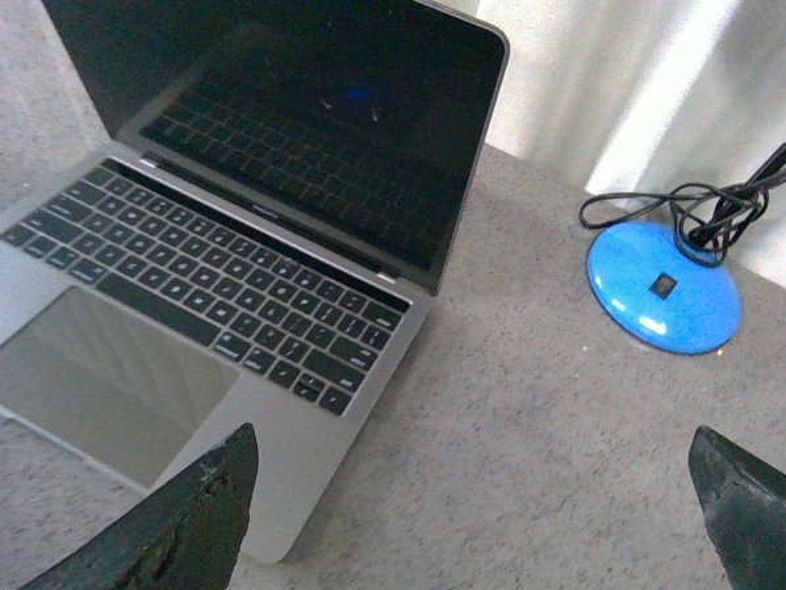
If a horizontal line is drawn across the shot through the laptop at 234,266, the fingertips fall below it.
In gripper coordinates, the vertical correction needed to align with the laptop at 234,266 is 3.3 in down.
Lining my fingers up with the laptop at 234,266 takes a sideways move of 5.7 in to the left.
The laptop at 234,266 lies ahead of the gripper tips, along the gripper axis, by 10.7 in.
